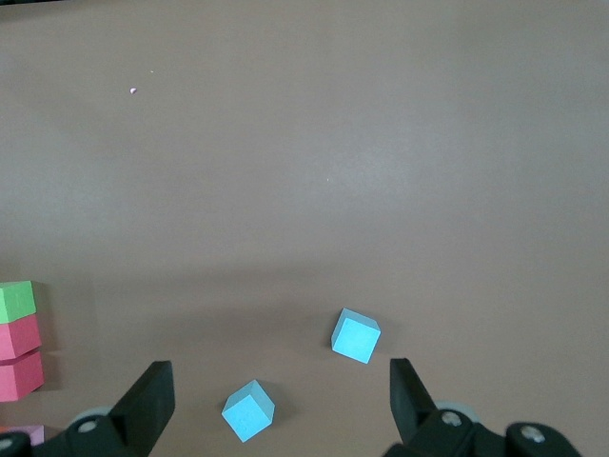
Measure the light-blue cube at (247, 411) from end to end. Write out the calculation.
Physical span ≈ 7.4 cm
Endpoints: (230, 425), (267, 397)
Apparent span = √((267 - 230)² + (425 - 397)²) = 46 px
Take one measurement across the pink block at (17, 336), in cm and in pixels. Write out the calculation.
Physical span ≈ 5.5 cm
Endpoints: (13, 322), (22, 353)
Apparent span = √((22 - 13)² + (353 - 322)²) = 32 px
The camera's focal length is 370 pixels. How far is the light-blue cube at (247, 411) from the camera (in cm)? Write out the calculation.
Depth = focal length · physical span / apparent span = 370 · 7.4 / 46 = 59.5 cm
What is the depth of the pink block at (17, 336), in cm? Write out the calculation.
Depth = focal length · physical span / apparent span = 370 · 5.5 / 32 = 63.6 cm
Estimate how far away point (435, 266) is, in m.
0.637
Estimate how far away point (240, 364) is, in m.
0.657
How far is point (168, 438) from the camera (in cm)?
66.9
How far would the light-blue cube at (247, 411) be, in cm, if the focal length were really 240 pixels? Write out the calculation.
Depth = focal length · physical span / apparent span = 240 · 7.4 / 46 = 38.6 cm
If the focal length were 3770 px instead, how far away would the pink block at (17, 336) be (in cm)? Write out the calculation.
Depth = focal length · physical span / apparent span = 3770 · 5.5 / 32 = 648.0 cm
